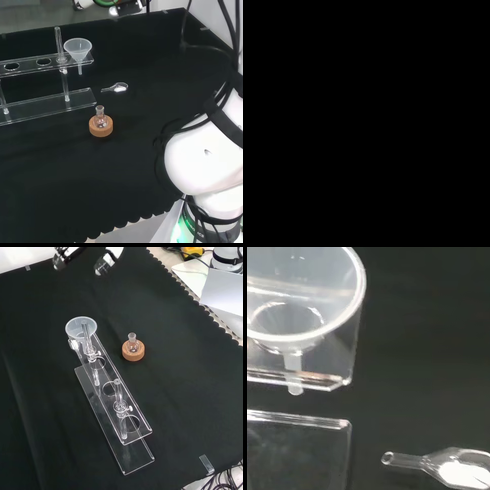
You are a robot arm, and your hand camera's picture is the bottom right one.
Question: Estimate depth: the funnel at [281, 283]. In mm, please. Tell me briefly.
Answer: The funnel at [281, 283] has a depth from the camera of 317 mm.

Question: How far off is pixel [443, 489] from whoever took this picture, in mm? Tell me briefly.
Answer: Pixel [443, 489] sits 439 mm from the camera.

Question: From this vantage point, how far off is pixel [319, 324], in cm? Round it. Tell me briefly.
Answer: Seen from the camera, pixel [319, 324] lies at a depth of 29 cm.

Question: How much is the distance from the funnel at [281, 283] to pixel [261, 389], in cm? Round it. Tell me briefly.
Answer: The straight-line distance between the funnel at [281, 283] and pixel [261, 389] is 20 cm.

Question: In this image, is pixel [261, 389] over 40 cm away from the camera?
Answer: Yes

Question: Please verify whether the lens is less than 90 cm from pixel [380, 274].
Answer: Yes

